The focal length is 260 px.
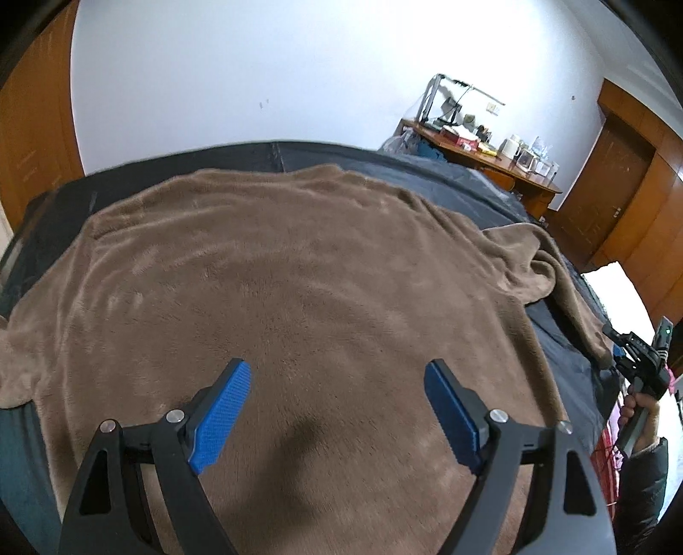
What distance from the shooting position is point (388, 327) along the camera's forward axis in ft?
0.719

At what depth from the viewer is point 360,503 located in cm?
12.7

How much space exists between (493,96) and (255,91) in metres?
1.857

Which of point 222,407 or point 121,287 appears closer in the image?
point 222,407

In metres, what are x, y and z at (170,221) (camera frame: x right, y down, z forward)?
(-0.184, -0.077, 0.245)

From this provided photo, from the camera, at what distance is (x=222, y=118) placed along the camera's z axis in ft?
4.004

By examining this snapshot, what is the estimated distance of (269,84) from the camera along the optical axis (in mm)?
1151

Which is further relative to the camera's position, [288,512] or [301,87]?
[301,87]

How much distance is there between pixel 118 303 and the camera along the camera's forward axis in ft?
0.581

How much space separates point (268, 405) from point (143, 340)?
0.114 metres

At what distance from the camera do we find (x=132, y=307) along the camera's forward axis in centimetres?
17.9

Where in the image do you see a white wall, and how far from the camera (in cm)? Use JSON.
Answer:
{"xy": [278, 73], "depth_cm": 110.4}

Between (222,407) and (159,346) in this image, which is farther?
(159,346)

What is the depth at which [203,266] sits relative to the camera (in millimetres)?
222

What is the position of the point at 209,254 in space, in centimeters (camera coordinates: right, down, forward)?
(-12.1, -3.4, 23.1)

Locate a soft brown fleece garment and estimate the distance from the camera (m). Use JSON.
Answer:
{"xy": [299, 278], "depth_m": 0.234}

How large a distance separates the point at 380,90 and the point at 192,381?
1.876 meters

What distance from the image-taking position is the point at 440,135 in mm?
1476

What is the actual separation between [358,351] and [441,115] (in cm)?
209.1
